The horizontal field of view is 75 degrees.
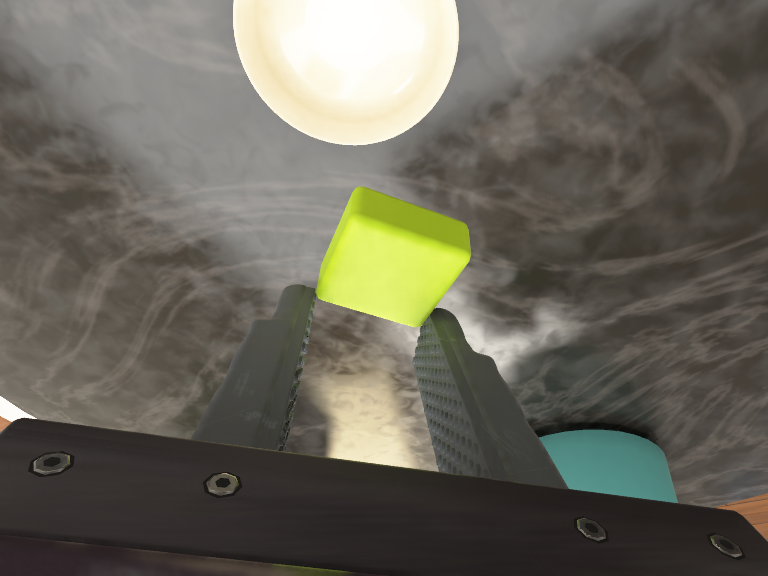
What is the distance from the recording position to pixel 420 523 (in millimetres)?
64

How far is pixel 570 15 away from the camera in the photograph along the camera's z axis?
35.7cm

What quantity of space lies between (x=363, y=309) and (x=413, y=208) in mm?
39

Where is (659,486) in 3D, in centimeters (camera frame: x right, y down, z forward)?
(37.2, 26.8, 67.5)

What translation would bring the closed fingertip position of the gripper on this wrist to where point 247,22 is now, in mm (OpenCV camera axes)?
(-86, -194, 154)

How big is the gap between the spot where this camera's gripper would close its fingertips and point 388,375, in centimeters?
49.8

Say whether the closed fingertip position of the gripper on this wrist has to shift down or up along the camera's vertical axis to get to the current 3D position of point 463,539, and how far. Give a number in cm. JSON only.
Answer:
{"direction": "down", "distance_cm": 1.7}

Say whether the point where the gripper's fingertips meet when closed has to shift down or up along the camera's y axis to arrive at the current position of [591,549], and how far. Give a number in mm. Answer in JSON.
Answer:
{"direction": "down", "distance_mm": 20}

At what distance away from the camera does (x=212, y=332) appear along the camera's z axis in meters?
0.628

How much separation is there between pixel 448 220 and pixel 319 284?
4.7 cm

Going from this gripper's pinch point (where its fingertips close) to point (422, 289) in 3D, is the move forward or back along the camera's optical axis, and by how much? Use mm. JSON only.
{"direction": "back", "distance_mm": 23}

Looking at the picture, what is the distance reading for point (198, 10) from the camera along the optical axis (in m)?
0.368

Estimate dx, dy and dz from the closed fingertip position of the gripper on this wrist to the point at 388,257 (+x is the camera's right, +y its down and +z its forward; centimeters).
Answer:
(0.8, -2.4, -3.2)

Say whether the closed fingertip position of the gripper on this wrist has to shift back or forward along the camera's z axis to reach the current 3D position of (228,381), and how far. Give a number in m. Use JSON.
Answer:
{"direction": "back", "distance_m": 0.077}

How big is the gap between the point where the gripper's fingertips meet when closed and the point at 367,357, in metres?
0.468

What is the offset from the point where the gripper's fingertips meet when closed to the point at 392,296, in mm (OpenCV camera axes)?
(10, -12, -19)

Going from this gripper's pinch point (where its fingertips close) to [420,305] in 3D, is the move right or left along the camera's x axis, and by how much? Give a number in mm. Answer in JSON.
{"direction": "right", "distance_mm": 19}

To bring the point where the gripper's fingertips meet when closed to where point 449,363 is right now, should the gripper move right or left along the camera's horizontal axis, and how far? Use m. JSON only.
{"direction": "right", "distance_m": 0.025}

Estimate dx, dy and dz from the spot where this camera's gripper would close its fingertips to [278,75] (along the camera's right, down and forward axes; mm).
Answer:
(-72, -174, 190)

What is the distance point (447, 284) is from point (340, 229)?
38 mm
